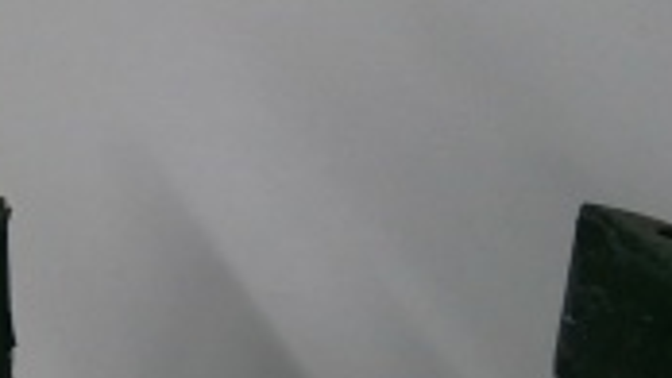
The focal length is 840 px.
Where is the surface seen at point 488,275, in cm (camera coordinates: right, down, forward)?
(2.4, 1.4, 14.1)

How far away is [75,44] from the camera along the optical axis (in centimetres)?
16.5

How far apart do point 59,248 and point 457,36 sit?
0.272 ft

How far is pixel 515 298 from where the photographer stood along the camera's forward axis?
0.458ft

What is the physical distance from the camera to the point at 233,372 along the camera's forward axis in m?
0.137

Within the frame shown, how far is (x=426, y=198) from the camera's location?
0.484ft

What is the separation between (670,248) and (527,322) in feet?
0.169

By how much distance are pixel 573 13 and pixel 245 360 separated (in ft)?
0.283

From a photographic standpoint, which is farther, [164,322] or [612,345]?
[164,322]

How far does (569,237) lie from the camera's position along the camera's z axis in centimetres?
14.4

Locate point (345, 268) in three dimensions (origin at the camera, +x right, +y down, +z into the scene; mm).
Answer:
(1, 13, 143)

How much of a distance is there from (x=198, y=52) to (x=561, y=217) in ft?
0.239

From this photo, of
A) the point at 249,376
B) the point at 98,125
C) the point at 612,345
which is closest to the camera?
the point at 612,345

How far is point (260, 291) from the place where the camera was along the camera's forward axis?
0.466 feet

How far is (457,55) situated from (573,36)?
0.020 metres

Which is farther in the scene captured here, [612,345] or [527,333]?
[527,333]

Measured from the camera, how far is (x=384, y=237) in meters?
0.145

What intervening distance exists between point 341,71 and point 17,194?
0.214 feet

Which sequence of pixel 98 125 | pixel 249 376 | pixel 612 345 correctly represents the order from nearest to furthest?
pixel 612 345 < pixel 249 376 < pixel 98 125

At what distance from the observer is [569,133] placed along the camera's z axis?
151 mm

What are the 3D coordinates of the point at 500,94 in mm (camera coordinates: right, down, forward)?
(28, -17, 155)

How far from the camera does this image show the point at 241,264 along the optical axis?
144mm

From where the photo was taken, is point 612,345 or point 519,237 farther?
point 519,237
